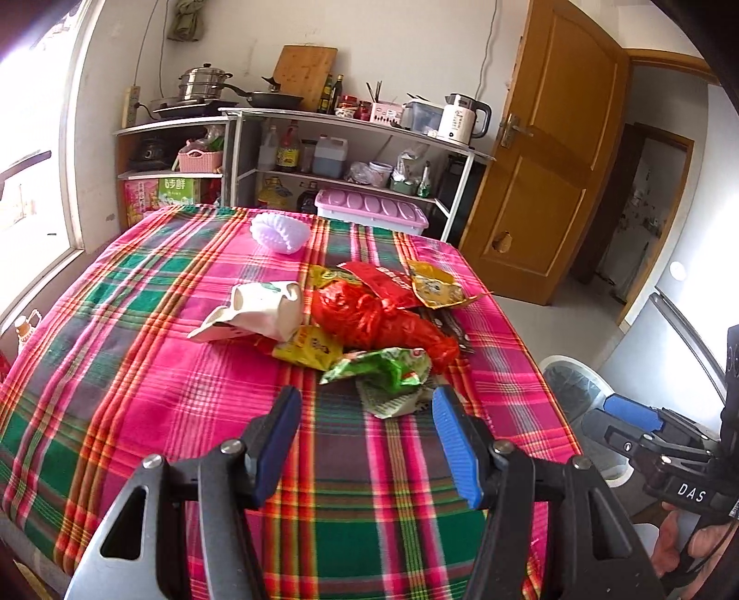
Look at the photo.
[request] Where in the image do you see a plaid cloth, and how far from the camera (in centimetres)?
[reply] x=139, y=369, 17.5 cm
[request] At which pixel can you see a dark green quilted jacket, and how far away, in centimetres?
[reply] no dark green quilted jacket in view
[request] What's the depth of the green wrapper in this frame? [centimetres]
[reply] around 19.3 cm
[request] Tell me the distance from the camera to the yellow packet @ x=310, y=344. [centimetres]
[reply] around 22.8 cm
